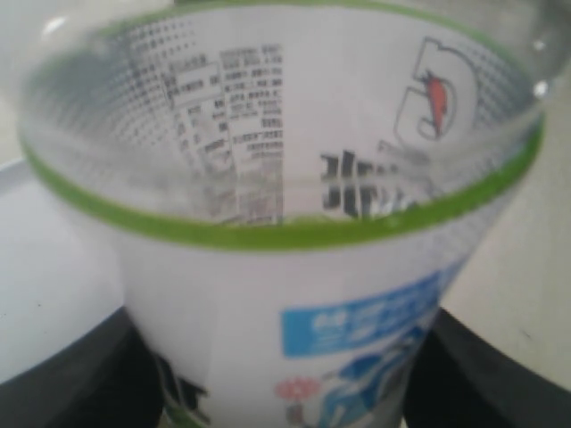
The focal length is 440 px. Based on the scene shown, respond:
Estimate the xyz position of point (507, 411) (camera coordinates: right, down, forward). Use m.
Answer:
(0.032, 0.031, 0.063)

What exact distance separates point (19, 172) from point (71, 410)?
24.2 cm

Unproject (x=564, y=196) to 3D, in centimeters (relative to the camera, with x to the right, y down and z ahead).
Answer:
(14.8, 0.1, 23.4)

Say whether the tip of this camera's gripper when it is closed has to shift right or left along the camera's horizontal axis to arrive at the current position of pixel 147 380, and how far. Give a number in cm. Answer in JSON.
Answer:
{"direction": "left", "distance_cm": 3.0}

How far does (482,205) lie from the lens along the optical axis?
0.765 feet

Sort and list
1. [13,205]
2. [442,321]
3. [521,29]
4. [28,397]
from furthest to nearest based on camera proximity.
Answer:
[521,29] → [13,205] → [442,321] → [28,397]

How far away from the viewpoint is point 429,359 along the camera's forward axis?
0.090m

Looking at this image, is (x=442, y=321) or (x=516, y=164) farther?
(x=516, y=164)

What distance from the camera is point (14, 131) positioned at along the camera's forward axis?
29.3 centimetres

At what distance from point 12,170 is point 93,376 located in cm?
23.5

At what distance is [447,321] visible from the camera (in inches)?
3.69

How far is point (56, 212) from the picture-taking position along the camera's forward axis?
236 mm

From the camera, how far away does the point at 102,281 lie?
0.199 metres

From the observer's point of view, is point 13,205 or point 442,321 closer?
point 442,321

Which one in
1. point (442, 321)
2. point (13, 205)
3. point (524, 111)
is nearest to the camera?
point (442, 321)

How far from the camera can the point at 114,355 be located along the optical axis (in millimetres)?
78

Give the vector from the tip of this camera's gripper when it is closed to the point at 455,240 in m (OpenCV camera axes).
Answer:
(0.082, -0.009, 0.097)

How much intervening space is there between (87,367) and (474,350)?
0.224 feet

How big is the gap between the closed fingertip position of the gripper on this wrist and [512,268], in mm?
127

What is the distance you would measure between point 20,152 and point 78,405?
25.8cm

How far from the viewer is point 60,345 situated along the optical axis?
0.176 m

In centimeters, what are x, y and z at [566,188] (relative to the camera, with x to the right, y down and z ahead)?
(15.2, -0.3, 23.9)

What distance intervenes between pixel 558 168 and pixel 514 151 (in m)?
0.026

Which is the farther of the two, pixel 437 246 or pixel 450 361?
pixel 437 246

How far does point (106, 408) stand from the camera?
7.3cm

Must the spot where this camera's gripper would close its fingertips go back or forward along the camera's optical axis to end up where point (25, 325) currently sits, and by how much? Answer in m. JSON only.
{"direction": "forward", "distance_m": 0.064}
